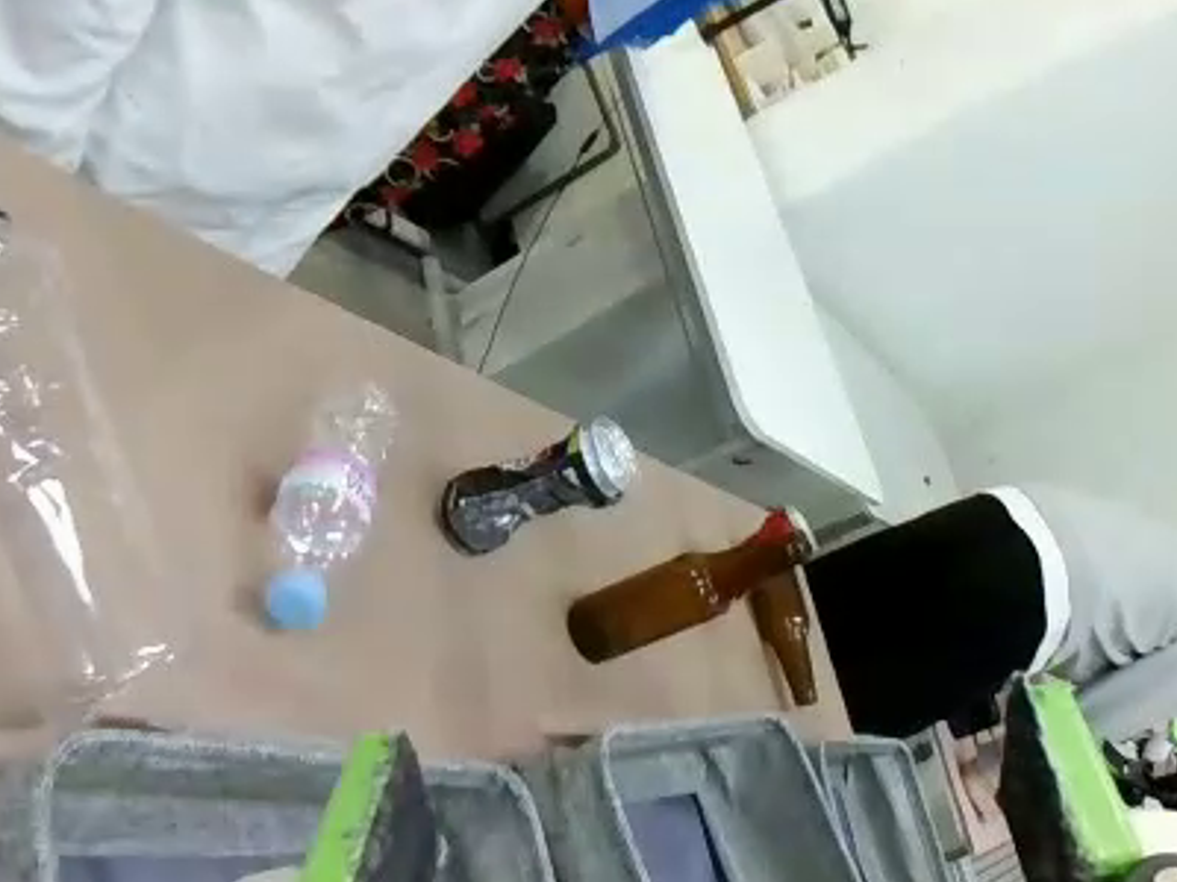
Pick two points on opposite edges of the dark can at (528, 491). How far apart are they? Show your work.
True size: about 13.7 cm
Opposite edges: (442, 527), (630, 450)
Size in the image = sqrt((630 - 442)^2 + (527 - 450)^2) = 203 px
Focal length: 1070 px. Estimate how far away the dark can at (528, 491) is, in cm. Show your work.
Distance from the camera = focal length * true size / size in the image = 1070 * 13.7 / 203 = 72.2 cm
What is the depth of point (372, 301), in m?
2.273
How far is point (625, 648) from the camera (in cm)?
78.9
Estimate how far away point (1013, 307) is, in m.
3.078
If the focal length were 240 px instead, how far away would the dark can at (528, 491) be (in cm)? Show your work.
Distance from the camera = focal length * true size / size in the image = 240 * 13.7 / 203 = 16.2 cm
